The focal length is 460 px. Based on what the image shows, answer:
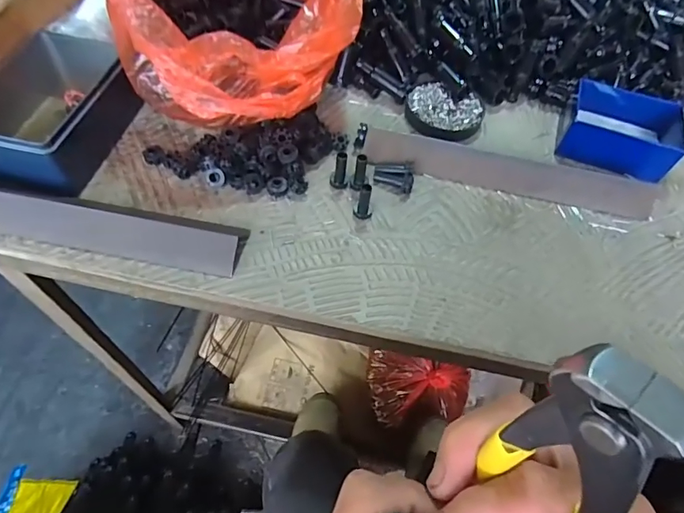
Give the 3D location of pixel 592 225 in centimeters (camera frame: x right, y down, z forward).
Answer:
(24.3, -3.0, 44.5)

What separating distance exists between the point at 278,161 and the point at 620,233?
33.2 centimetres

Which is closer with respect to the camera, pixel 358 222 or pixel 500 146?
pixel 358 222

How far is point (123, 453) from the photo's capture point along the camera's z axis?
3.169 feet

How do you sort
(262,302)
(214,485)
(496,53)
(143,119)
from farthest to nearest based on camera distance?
1. (214,485)
2. (496,53)
3. (143,119)
4. (262,302)

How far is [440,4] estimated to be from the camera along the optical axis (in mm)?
543

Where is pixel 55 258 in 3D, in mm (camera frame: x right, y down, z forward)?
(-239, 2, 384)

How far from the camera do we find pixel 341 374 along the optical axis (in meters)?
1.047

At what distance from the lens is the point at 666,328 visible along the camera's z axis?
386 millimetres

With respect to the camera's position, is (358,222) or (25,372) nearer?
(358,222)

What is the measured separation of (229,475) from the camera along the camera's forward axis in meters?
1.024

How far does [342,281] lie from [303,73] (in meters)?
0.189

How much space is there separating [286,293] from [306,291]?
0.017m

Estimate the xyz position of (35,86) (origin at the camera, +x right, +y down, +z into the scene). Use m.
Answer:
(-0.323, -0.179, 0.484)

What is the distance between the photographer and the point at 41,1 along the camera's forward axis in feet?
1.471

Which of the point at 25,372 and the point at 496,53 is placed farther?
the point at 25,372

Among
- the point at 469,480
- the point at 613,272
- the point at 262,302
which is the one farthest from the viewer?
the point at 613,272

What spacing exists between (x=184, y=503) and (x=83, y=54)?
0.794m

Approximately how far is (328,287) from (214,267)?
0.096 meters

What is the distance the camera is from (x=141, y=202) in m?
0.419

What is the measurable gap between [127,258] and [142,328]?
92.1cm

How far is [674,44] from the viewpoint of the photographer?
57.6 centimetres

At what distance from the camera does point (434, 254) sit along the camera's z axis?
0.411m
